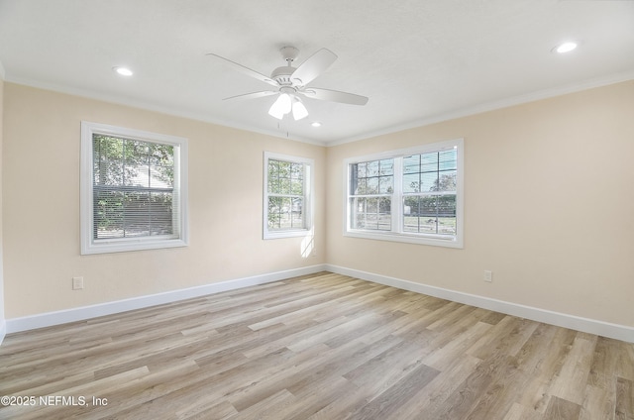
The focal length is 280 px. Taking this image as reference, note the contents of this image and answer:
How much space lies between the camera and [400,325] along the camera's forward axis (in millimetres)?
3117

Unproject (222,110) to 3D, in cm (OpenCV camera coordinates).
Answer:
(-130, -137, 388)

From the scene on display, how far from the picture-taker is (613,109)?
9.22 feet

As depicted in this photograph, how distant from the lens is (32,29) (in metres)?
2.11

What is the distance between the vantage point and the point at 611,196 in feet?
9.26

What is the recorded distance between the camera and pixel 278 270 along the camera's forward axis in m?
5.01

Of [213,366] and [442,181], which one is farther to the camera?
[442,181]

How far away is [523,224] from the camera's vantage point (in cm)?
335

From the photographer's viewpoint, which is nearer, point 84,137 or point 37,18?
point 37,18

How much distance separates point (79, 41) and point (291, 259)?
397 cm

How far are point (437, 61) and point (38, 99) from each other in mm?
4050

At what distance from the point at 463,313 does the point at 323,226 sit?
2.99m

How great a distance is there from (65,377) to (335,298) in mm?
2863

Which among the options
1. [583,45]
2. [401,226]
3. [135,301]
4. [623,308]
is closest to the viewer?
[583,45]

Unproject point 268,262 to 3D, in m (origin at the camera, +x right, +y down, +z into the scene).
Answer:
(-0.83, 0.91, 4.87)

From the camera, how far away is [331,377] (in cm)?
215

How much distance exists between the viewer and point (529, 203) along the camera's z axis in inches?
130

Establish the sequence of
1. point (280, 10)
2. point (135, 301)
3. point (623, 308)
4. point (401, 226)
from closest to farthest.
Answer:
1. point (280, 10)
2. point (623, 308)
3. point (135, 301)
4. point (401, 226)

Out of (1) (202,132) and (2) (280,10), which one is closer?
(2) (280,10)

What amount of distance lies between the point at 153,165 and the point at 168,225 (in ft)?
2.72

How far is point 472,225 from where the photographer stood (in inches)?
148

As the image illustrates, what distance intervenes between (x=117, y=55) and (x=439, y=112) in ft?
12.2

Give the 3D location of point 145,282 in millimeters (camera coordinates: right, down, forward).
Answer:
(-2206, 935, 3633)
